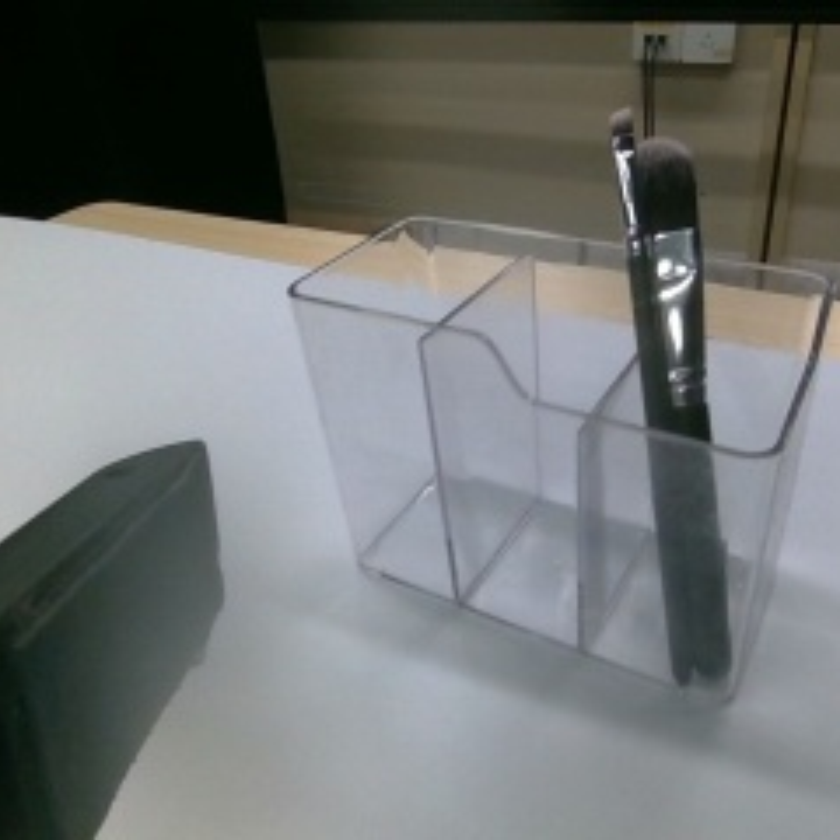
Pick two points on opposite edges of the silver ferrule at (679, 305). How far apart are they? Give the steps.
Physical size ≈ 4.4 cm
Edge pixels: (671, 234), (692, 404)
Apparent size = √((692 - 671)² + (404 - 234)²) = 171 px
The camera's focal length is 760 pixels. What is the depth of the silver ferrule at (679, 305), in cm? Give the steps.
Distance from the camera = focal length · physical size / apparent size = 760 · 4.4 / 171 = 19.6 cm
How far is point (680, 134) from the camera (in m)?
1.39
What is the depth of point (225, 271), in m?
0.46
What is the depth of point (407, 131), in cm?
157.3
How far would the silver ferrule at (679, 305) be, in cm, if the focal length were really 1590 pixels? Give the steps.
Distance from the camera = focal length · physical size / apparent size = 1590 · 4.4 / 171 = 40.9 cm
